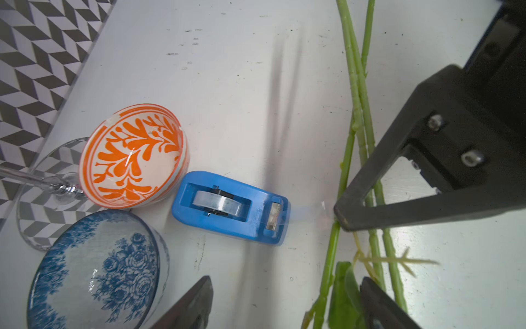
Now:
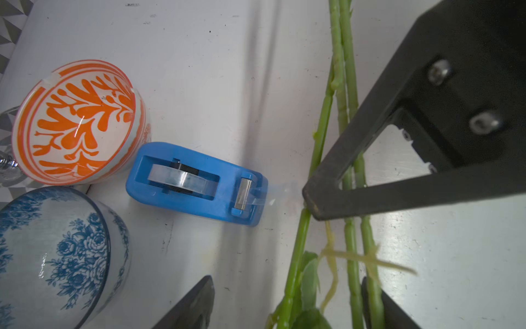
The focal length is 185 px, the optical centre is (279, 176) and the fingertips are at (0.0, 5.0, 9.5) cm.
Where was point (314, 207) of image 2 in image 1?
[344, 221]
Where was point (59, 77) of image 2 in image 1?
[119, 118]
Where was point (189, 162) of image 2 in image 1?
[226, 188]
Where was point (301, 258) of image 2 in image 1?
[335, 266]
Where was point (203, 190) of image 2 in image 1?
[238, 213]
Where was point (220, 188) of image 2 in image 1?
[251, 211]
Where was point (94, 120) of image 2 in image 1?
[140, 151]
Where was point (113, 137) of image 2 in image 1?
[155, 166]
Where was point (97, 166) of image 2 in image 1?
[141, 190]
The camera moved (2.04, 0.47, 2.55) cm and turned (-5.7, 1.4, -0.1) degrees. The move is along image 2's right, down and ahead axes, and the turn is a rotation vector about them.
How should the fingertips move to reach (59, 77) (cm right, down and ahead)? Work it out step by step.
Same point in image 1: (119, 118)
Lens distortion: small
Corrected for the turn = (119, 118) rotated by (5.7, -1.4, 0.1) degrees = (105, 95)
Shift in x = 105 - 59 = 46 px
Pixels from centre = 105 - 279 = -174 px
Depth = (focal length * move right - pixels from centre * move ahead) / shift = (185 * 2.04 - (-174) * 2.55) / 46 = (377.4 - (-443.7)) / 46 = 821.1 / 46 = 17.9 cm
Right of the camera: about -21.3 cm
Down from the camera: about -8.9 cm
Offset = (right, down, depth) - fingertips = (-21.3, -8.9, 17.9) - (0.0, 5.0, 9.5) = (-21.3, -13.9, 8.4) cm
Between the fingers? no
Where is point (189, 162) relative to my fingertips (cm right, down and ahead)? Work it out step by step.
Same point in image 1: (226, 188)
Lens distortion: small
Corrected for the turn = (226, 188) rotated by (5.7, -1.4, 0.1) degrees = (221, 169)
Shift in x = 221 - 189 = 32 px
Pixels from centre = 221 - 279 = -58 px
Depth = (focal length * move right - pixels from centre * move ahead) / shift = (185 * 2.04 - (-58) * 2.55) / 32 = (377.4 - (-147.9)) / 32 = 525.3 / 32 = 16.4 cm
Right of the camera = (x - centre x) * depth / focal length = (189 - 279) * 16.4 / 185 = -8.0 cm
Down from the camera = (y - centre y) * depth / focal length = (162 - 176) * 16.4 / 185 = -1.2 cm
Offset = (right, down, depth) - fingertips = (-8.0, -1.2, 16.4) - (0.0, 5.0, 9.5) = (-8.0, -6.2, 6.9) cm
Between the fingers? no
